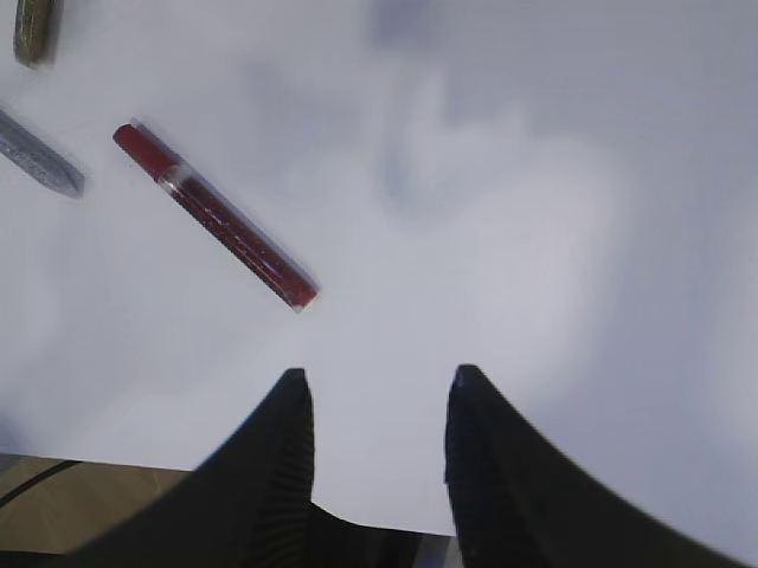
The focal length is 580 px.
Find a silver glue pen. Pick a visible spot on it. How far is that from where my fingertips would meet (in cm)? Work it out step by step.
Where the fingertips would meet: at (376, 383), depth ≈ 12.1 cm
Silver glue pen: at (37, 160), depth ≈ 32.0 cm
Forward = object depth - fingertip depth = 32.0 - 12.1 = 19.9 cm
Right of the fingertips ≈ -18.7 cm
Down from the fingertips ≈ -8.1 cm
Straight-line distance = √(forward² + right² + down²) = √(19.9² + (-18.7)² + (-8.1)²) = 28.5 cm
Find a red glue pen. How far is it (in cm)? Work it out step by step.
Location: (219, 220)
Opposite edges: (121, 126), (311, 301)
Span in pixels = √((311 - 121)² + (301 - 126)²) = 258 px
Physical span ≈ 13.1 cm
Depth = focal length · physical span / span in pixels = 580 · 13.1 / 258 = 29.4 cm
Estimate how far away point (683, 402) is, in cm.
25.6
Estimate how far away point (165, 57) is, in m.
0.289
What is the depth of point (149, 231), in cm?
32.0
